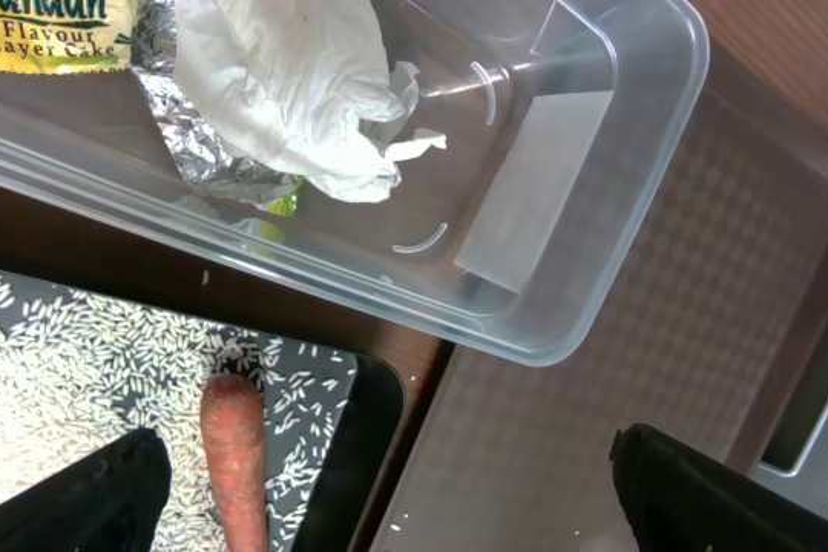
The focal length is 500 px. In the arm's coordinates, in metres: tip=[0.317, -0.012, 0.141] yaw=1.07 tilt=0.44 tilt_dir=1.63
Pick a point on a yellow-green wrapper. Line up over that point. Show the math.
Yellow-green wrapper: at (34, 37)
Going straight down, the gripper lands at: (265, 279)
Gap right in the picture ≈ -0.077 m
Gap up in the picture ≈ 0.095 m
Picture right, in the arm's axes = (cos(yaw), sin(yaw)) = (cos(1.07), sin(1.07)) = (0.480, 0.877)
Picture up, in the arm's axes = (-sin(yaw), cos(yaw)) = (-0.877, 0.480)
Move = gap right · picture right + gap up · picture up = -0.077 · (0.480, 0.877) + 0.095 · (-0.877, 0.480) = (-0.120, -0.022) m
Target = tip + move = (0.317, -0.012) + (-0.120, -0.022) = (0.197, -0.034) m
Distance to move = √((-0.120)² + (-0.022)²) = 0.122 m
Lined up before the move (within 0.02 m)? 0.122 ≥ 0.02, so no
